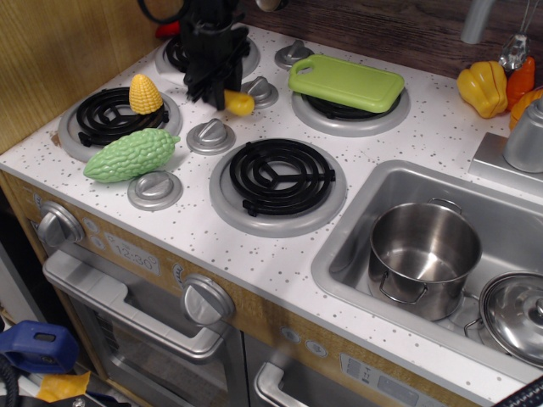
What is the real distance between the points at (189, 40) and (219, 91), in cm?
6.1
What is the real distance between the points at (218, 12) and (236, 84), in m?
0.12
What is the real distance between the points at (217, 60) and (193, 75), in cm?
2.9
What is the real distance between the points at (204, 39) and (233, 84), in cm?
8.8
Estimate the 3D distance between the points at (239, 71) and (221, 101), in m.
0.04
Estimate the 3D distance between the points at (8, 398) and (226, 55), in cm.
38.0
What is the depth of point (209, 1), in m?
0.47
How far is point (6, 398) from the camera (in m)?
0.26
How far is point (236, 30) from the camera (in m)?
0.55
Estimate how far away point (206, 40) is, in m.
0.50
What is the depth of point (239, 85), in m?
0.59
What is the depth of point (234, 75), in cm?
57.0
